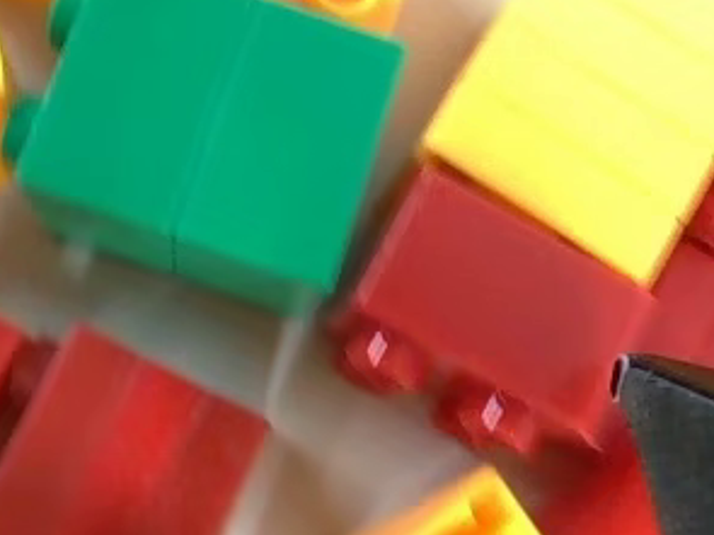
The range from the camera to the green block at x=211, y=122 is 11.1 centimetres.
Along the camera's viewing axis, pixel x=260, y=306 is 13.1 centimetres out.
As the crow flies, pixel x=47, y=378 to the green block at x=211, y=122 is 3.6 centimetres.
